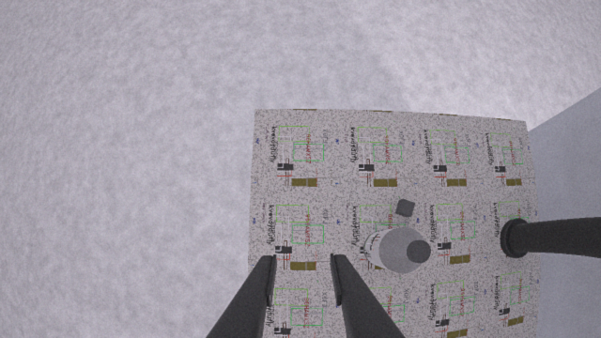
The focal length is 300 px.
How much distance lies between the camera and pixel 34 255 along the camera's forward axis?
1.25m

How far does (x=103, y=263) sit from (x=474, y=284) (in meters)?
1.55

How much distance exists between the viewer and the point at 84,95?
1476 mm

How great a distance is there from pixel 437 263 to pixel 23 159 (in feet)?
7.41

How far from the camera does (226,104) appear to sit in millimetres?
1424

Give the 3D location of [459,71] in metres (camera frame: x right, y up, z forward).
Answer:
(0.874, 0.534, 1.451)

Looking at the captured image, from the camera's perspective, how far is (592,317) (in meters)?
0.40

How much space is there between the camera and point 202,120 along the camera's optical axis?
1.41m

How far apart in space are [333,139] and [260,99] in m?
0.89

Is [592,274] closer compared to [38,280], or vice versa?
[592,274]

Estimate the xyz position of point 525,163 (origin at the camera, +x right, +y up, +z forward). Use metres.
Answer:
(0.547, 0.013, 0.598)

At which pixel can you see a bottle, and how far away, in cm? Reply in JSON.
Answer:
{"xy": [396, 250], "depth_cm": 39.3}

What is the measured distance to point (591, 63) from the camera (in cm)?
149.1

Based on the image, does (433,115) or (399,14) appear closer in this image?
(433,115)

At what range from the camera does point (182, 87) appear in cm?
145.5

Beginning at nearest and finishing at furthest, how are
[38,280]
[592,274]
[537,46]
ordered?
[592,274]
[38,280]
[537,46]

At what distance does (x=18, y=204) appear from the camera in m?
1.33

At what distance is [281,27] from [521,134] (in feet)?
4.32

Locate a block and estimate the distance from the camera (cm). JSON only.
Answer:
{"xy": [405, 207], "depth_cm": 55.6}
